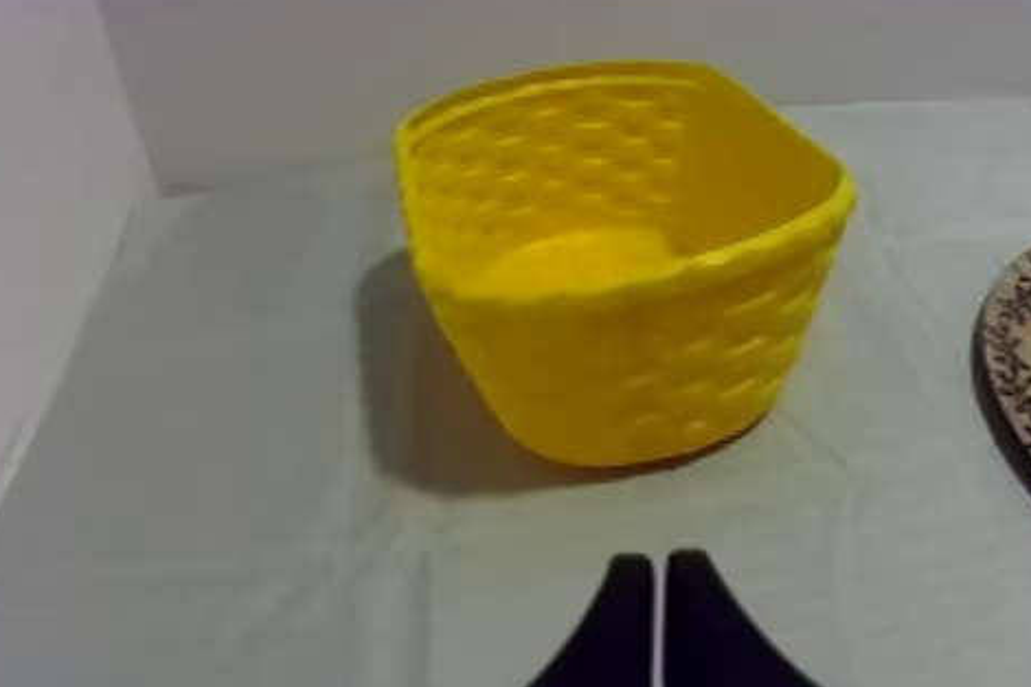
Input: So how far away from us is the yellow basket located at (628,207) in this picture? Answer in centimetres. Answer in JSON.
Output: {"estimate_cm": 52.8}
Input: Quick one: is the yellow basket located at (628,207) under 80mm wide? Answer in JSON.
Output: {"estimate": false}
